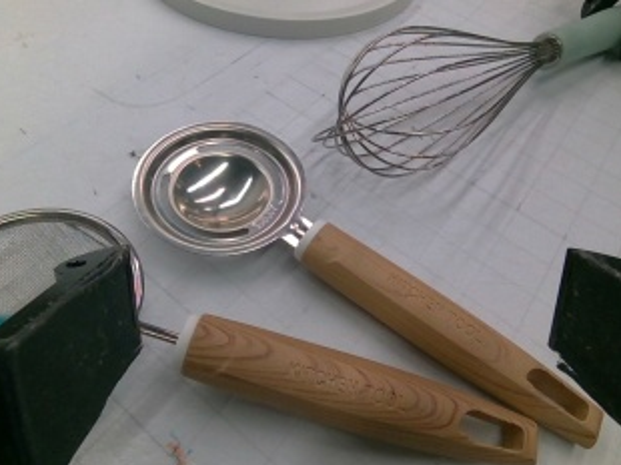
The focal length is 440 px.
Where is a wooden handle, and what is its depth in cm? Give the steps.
Pixel: (313, 381)
Endpoints: (349, 429), (369, 362)
Size in pixels = sqrt((369 - 349)**2 + (429 - 362)**2) = 70 px
True size ~ 2.2 cm
Distance from the camera = focal length * true size / size in pixels = 440 * 2.2 / 70 = 13.8 cm
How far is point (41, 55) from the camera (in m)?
0.24
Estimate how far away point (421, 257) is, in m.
0.19
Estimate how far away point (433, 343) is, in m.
0.16
